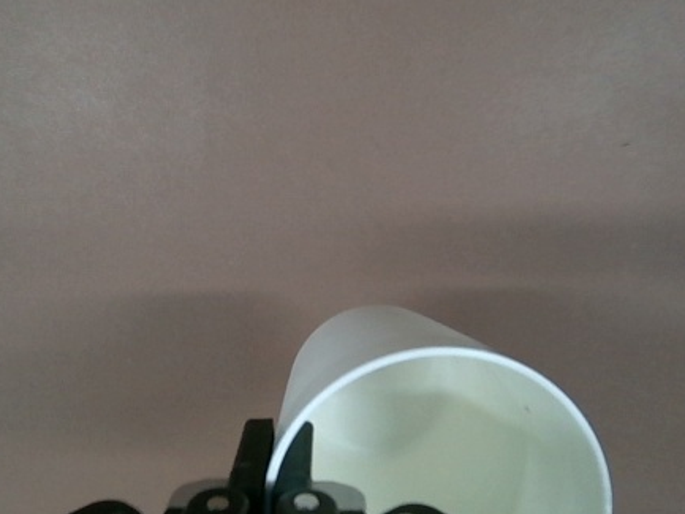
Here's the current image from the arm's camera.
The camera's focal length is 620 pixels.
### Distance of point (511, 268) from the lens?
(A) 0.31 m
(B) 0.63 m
A

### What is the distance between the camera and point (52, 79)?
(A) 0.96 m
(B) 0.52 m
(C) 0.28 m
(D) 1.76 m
C

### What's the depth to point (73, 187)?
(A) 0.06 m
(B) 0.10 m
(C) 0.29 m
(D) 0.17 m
C

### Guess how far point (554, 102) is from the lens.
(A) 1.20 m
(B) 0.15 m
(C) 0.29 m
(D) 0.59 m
C

